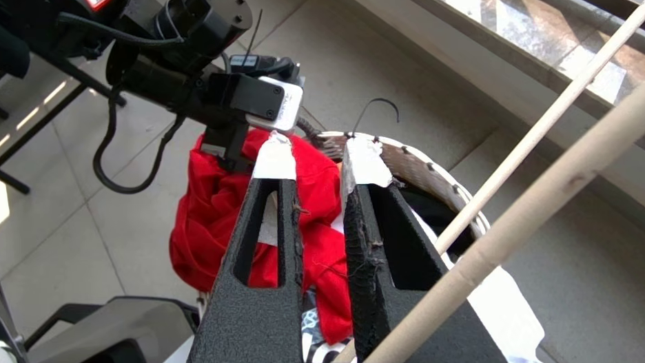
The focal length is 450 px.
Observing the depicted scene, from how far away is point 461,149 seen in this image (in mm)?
865

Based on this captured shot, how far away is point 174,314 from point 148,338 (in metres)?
0.057

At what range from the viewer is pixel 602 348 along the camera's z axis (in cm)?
69.6

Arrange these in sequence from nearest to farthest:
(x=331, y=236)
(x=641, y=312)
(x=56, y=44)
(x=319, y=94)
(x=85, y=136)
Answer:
(x=56, y=44)
(x=331, y=236)
(x=641, y=312)
(x=319, y=94)
(x=85, y=136)

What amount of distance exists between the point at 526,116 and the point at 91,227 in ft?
3.344

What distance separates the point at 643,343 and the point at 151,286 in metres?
0.894

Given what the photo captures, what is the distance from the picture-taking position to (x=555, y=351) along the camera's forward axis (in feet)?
2.359

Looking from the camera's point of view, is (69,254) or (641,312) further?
(69,254)

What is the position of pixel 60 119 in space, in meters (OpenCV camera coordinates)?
(-0.810, -0.192, 1.318)

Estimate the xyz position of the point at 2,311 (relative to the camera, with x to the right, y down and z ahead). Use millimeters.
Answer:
(-435, 178, 577)

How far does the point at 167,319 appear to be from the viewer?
0.666m

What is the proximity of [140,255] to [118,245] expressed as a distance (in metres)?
0.079

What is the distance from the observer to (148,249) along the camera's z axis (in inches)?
40.64

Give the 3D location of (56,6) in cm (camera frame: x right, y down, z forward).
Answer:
(-18.4, -12.1, 29.1)

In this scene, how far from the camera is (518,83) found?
2.187ft

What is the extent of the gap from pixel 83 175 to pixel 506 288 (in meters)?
1.142

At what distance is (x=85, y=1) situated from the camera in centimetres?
29.5

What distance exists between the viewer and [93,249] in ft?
3.594

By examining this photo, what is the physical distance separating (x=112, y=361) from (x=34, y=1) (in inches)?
23.08

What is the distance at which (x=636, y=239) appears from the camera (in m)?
0.716

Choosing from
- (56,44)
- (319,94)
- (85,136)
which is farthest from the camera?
(85,136)

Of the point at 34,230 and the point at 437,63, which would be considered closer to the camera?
the point at 437,63

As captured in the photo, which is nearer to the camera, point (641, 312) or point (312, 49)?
point (641, 312)
